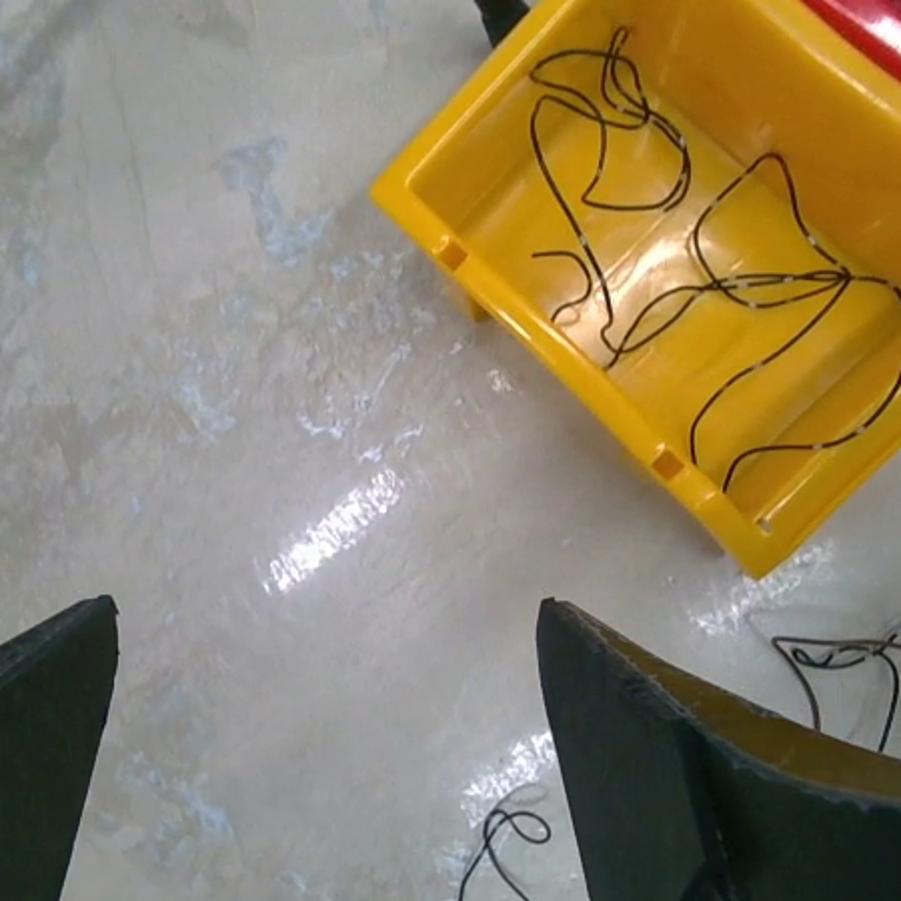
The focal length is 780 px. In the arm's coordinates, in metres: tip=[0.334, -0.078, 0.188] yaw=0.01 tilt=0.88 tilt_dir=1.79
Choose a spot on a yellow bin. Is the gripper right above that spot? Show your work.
Yellow bin: pixel (517, 163)
Where the gripper would land: (444, 552)
Error right in the picture: about 0.029 m
Error up in the picture: about 0.150 m
Picture right, in the arm's axes = (cos(yaw), sin(yaw)) = (cos(0.01), sin(0.01)) = (1.000, 0.010)
Picture up, in the arm's axes = (-sin(yaw), cos(yaw)) = (-0.010, 1.000)
Move = error right * picture right + error up * picture up = 0.029 * (1.000, 0.010) + 0.150 * (-0.010, 1.000) = (0.028, 0.150) m
New position = tip + move = (0.334, -0.078) + (0.028, 0.150) = (0.362, 0.072) m
Length of the move = sqrt(0.028^2 + 0.150^2) = 0.153 m
Lined up (within 0.02 m)? 0.153 >= 0.02, so no
